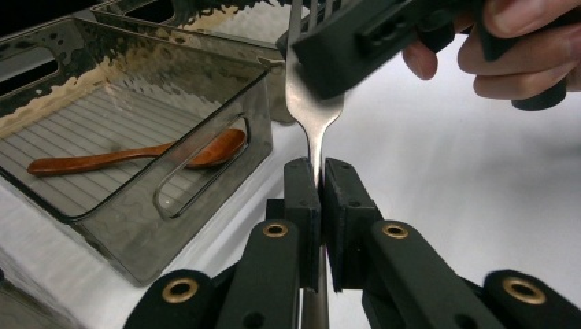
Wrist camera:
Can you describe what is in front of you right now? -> My black gripper jaws are closed around a metal fork above a white surface. To the left are clear, grey-tinted bins, and the nearest one has a wooden spoon in it. At the upper right, a hand is holding a black device.
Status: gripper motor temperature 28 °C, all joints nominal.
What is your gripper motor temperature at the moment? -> My gripper motor temperature is 28 °C.
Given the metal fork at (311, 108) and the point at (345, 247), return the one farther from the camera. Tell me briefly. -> the metal fork at (311, 108)
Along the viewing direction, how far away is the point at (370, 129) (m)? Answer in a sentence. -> I'd say 0.280 m.
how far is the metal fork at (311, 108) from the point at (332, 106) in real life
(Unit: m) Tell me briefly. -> About 0.007 m apart.
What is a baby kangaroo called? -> A joey
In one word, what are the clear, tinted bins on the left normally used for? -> Storage
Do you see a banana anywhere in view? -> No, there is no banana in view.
